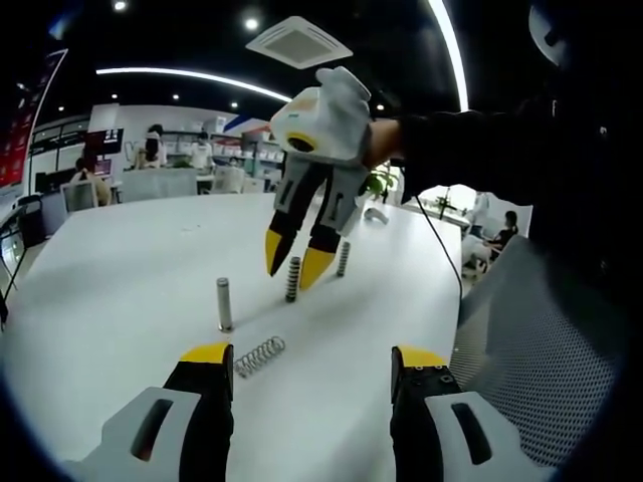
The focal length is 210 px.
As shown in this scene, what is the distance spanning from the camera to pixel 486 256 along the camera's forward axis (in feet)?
8.425

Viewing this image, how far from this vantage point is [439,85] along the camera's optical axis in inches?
90.20

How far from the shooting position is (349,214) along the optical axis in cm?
18.7

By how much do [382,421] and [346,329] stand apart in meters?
0.118

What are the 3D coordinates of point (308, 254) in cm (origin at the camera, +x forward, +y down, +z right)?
(20.0, 0.4, -0.9)

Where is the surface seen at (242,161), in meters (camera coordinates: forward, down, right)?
(3.756, -1.752, -1.505)

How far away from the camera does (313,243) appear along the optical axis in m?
0.199

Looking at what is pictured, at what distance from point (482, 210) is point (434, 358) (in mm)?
4075

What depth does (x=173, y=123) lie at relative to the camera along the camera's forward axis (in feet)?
9.768

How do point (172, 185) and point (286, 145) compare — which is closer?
point (286, 145)

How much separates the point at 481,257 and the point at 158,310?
3.678 metres

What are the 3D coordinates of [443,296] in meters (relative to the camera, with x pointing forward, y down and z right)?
(0.335, 0.086, 0.228)

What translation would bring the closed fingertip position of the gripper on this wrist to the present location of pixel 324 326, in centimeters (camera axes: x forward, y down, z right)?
(11.5, 2.9, 0.2)

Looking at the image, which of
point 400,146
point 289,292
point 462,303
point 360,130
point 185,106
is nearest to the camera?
point 360,130

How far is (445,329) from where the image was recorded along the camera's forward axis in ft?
0.798

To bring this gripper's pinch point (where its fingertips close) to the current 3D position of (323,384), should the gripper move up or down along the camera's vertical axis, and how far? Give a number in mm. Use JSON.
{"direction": "down", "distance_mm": 55}

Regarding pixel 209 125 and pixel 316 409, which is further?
pixel 209 125

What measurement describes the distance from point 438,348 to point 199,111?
16.404ft

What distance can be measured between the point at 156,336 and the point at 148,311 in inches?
1.84

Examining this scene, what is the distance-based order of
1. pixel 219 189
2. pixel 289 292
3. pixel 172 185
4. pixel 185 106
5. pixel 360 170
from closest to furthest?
1. pixel 360 170
2. pixel 289 292
3. pixel 172 185
4. pixel 219 189
5. pixel 185 106

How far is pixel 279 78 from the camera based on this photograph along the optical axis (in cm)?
301.0

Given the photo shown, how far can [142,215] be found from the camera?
524 mm

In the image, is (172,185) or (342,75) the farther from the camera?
(172,185)

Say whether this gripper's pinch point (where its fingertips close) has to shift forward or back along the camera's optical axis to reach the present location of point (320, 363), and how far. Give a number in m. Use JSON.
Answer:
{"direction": "forward", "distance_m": 0.063}

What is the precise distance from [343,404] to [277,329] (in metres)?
0.105

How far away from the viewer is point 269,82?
315.6 cm

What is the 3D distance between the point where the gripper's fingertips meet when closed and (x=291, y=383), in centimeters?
6.8
